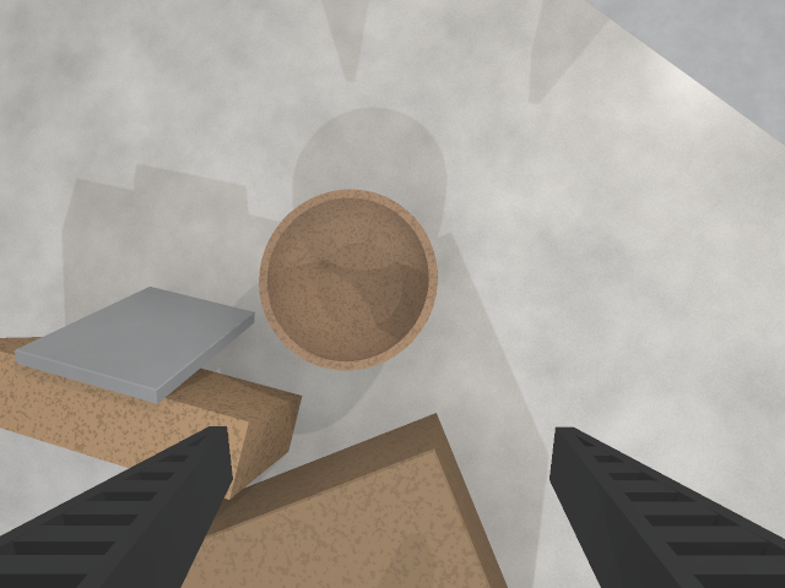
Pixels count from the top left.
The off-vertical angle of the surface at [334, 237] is 40 degrees.
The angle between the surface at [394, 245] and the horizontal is 49 degrees.
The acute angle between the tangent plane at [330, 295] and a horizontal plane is 0 degrees.
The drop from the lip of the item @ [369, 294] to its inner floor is 0.031 metres.
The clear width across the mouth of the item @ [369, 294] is 0.075 metres.
